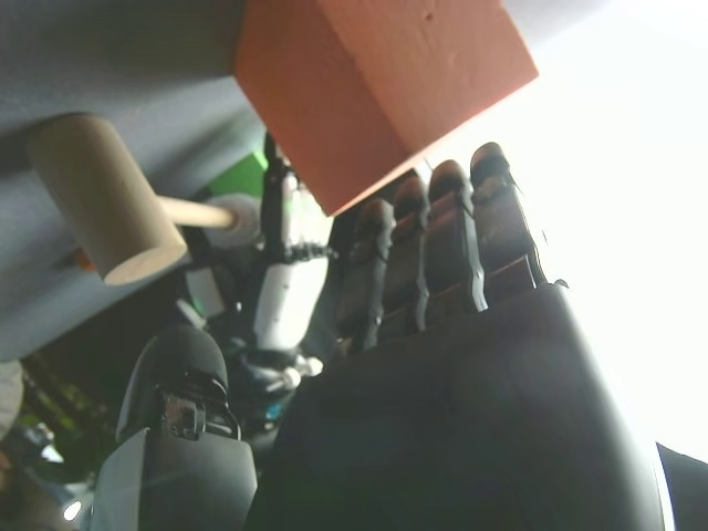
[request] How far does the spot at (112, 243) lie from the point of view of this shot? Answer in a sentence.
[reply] The estimated depth of the spot at (112, 243) from the camera is 15.9 centimetres.
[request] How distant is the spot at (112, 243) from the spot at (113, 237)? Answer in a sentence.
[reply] The spot at (113, 237) and the spot at (112, 243) are 0.3 centimetres apart.
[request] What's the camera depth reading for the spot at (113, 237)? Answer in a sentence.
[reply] The distance between the camera and the spot at (113, 237) comes out to 15.9 centimetres.
